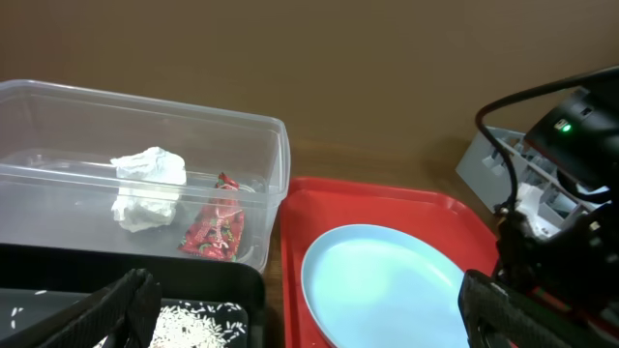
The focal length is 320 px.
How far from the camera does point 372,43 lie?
1.813ft

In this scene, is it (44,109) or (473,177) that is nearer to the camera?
(44,109)

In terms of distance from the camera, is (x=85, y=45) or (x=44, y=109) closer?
(x=44, y=109)

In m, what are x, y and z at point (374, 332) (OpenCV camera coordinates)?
(0.057, 0.140, 0.279)

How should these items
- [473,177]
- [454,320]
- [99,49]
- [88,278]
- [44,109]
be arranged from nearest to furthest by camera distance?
[88,278] < [454,320] < [44,109] < [99,49] < [473,177]

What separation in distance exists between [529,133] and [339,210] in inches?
9.96

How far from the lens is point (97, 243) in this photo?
30.7 cm

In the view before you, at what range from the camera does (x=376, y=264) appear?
358 millimetres

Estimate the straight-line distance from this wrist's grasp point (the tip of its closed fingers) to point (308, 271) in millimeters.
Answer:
238

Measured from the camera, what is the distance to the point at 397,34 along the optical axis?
549 millimetres

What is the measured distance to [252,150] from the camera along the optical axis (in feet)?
1.38

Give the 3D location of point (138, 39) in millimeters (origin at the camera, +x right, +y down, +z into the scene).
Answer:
(-282, -223, 511)

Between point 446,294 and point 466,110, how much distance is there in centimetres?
44.2

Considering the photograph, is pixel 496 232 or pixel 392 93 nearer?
pixel 496 232

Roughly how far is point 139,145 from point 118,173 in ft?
0.28

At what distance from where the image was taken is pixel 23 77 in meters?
0.52

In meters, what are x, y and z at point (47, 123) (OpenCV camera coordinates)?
(-0.319, -0.063, 0.377)

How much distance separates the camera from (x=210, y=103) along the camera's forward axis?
0.58 m

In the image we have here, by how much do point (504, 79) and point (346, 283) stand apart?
1.775ft

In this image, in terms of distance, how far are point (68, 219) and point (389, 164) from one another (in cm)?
50.2

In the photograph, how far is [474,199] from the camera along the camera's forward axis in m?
0.56

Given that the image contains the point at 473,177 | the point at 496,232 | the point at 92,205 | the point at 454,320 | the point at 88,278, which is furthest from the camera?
the point at 473,177

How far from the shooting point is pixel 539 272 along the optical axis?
0.23 m

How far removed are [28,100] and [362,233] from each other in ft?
1.39

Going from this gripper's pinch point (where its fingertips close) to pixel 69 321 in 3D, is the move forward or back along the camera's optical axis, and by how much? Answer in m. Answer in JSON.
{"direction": "back", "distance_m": 0.032}

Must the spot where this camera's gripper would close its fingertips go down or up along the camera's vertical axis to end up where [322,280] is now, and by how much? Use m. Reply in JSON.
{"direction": "down", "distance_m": 0.074}

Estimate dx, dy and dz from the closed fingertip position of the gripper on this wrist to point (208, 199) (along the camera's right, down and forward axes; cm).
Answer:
(-8.9, -1.2, 18.1)
